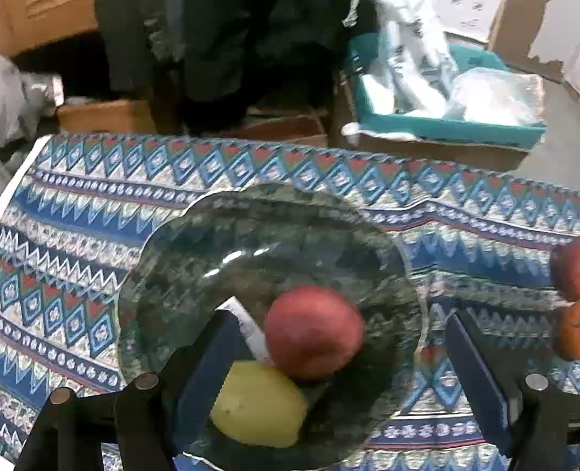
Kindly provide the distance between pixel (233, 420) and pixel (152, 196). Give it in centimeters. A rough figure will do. 26 cm
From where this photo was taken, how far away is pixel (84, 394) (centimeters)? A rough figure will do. 24 cm
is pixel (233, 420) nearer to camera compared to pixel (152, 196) yep
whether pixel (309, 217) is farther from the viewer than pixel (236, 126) nope
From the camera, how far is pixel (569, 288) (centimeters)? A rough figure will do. 26 cm
